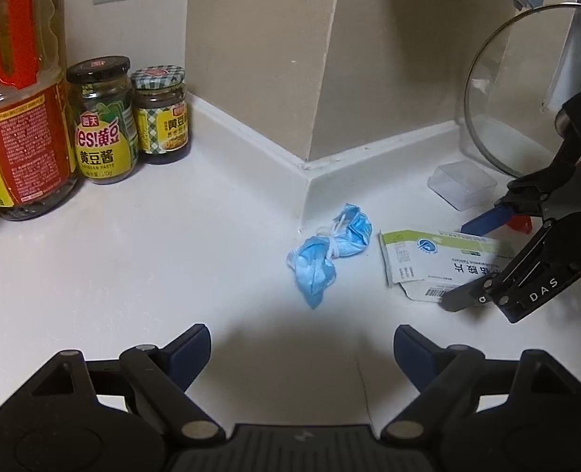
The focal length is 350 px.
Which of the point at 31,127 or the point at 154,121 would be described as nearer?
the point at 31,127

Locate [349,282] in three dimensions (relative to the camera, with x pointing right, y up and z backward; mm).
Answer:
(46, -37, -272)

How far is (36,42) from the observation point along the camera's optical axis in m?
0.203

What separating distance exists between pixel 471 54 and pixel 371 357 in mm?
406

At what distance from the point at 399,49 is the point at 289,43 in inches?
4.14

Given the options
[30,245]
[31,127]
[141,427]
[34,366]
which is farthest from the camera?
[30,245]

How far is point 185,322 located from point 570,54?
67.9cm

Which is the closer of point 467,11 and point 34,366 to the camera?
point 34,366

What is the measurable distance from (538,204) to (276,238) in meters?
0.230

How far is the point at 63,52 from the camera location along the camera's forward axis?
26.4 cm

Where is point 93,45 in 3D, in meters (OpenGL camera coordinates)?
(-0.212, 0.204, -0.292)

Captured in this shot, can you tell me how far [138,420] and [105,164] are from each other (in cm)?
31.4

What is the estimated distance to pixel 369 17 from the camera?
230 mm

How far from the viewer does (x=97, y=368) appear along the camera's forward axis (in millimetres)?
87

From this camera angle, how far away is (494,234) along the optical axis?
35.5cm

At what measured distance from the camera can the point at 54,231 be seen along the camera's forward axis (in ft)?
0.891

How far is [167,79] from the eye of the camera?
0.312 metres

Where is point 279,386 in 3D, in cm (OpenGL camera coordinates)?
(-0.7, -9.1, -20.0)

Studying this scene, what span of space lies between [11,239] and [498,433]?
0.369 meters

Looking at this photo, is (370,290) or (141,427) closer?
(141,427)

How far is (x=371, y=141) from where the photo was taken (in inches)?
13.22

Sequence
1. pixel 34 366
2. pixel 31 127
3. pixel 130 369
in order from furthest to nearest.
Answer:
pixel 31 127 > pixel 34 366 > pixel 130 369

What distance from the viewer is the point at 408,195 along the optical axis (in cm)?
38.4
